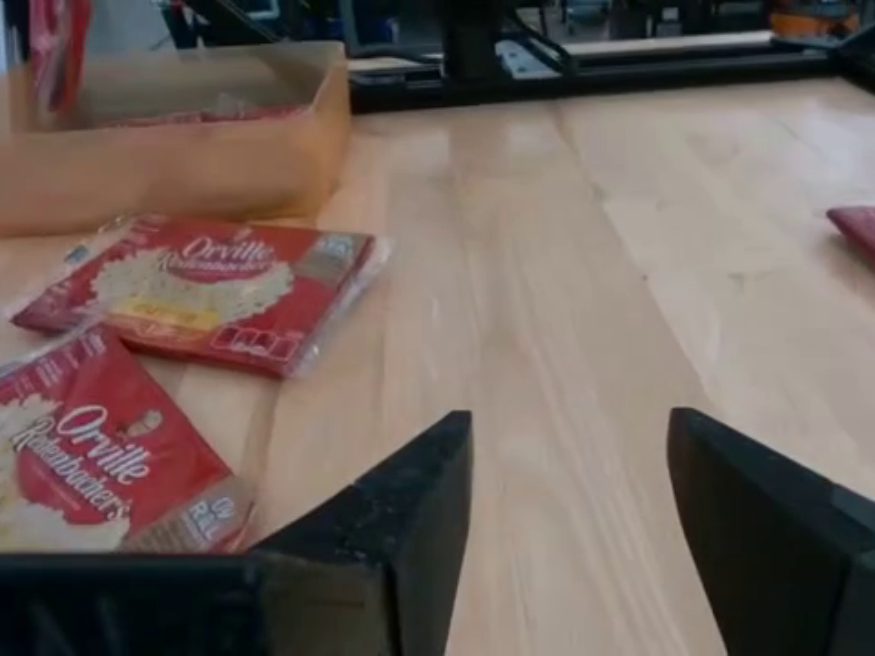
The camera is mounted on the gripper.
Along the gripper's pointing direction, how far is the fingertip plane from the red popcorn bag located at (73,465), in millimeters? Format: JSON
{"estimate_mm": 90}
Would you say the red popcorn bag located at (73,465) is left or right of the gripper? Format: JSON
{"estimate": "left"}
